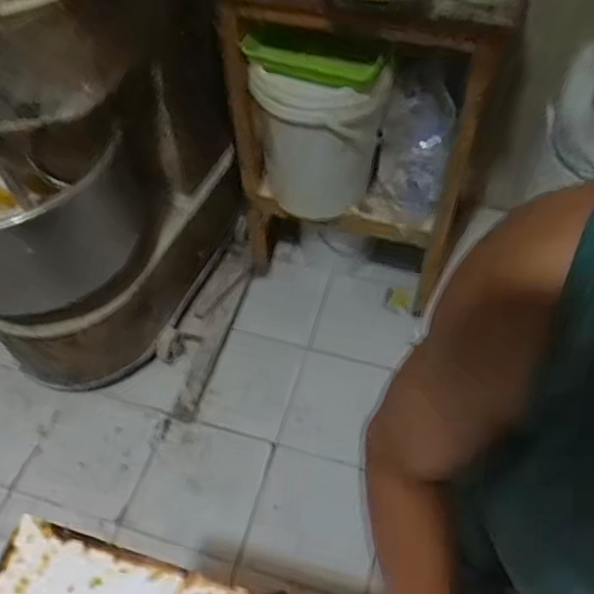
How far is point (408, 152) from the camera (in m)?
1.262
